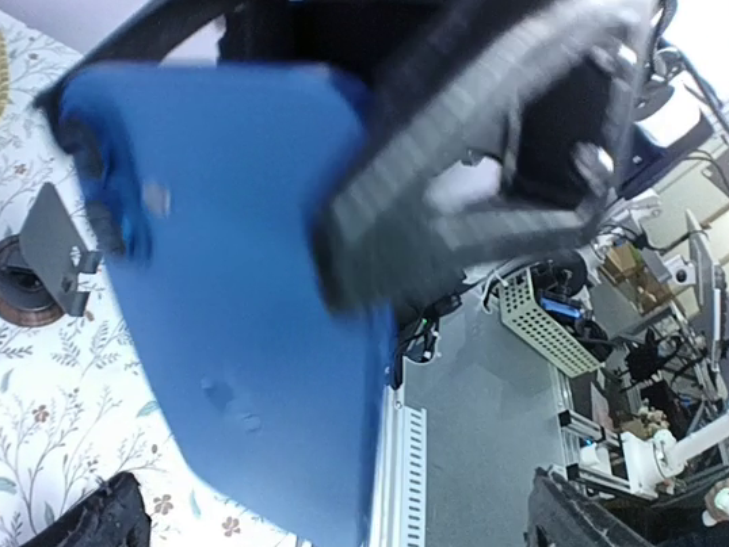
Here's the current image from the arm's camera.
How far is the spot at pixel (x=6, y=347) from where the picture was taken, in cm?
29.2 centimetres or so.
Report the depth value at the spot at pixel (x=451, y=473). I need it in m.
The depth is 0.549 metres.
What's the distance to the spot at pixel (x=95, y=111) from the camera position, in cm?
Maybe 6.8 centimetres.
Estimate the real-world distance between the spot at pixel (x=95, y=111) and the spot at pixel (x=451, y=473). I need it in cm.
58.1 centimetres
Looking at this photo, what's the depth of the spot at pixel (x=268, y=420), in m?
0.093 metres.
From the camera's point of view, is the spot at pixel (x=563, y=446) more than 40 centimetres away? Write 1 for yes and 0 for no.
1
